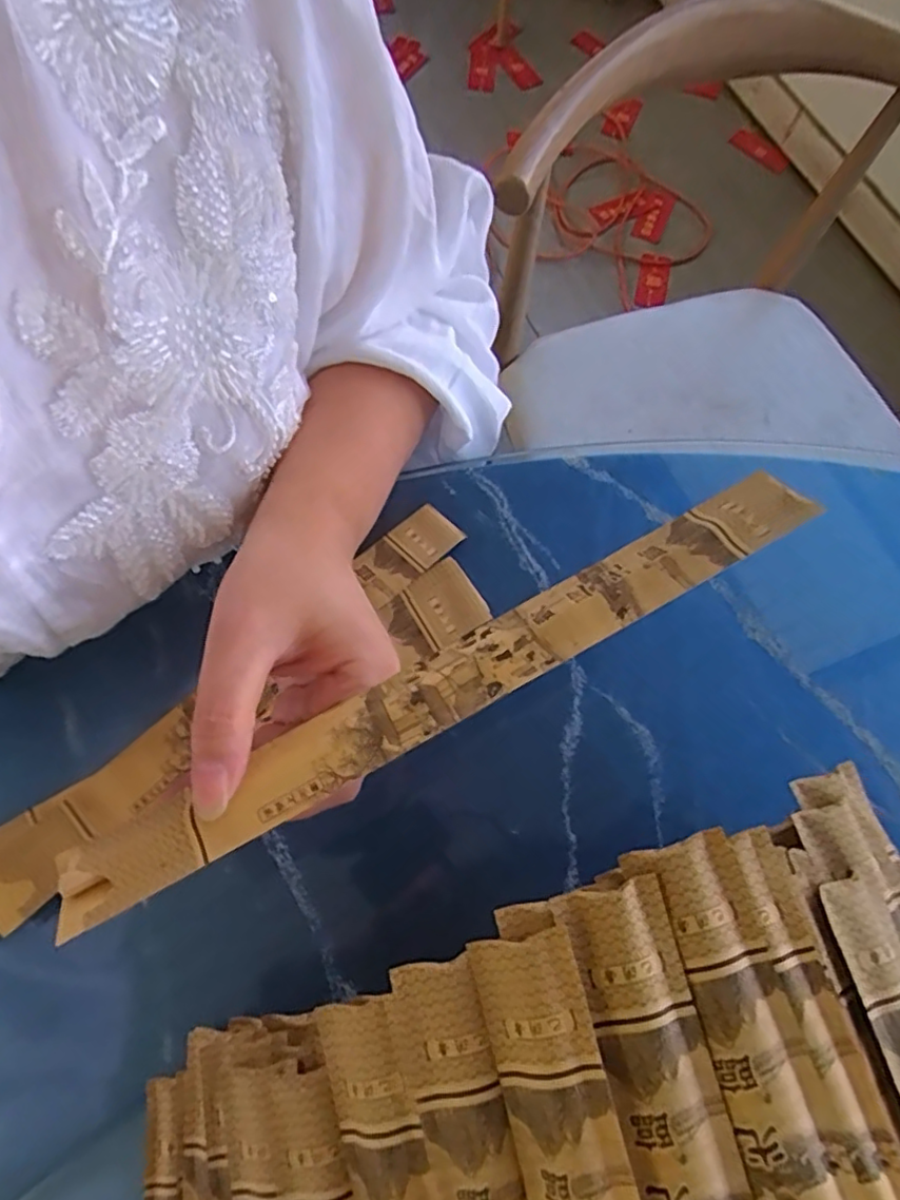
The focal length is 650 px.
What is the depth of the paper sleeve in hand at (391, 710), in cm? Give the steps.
Opposite edges: (62, 899), (793, 488)
True size ≈ 26.3 cm
Size in pixels = sqrt((793 - 62)^2 + (899 - 488)^2) = 839 px
Distance = focal length * true size / size in pixels = 650 * 26.3 / 839 = 20.4 cm
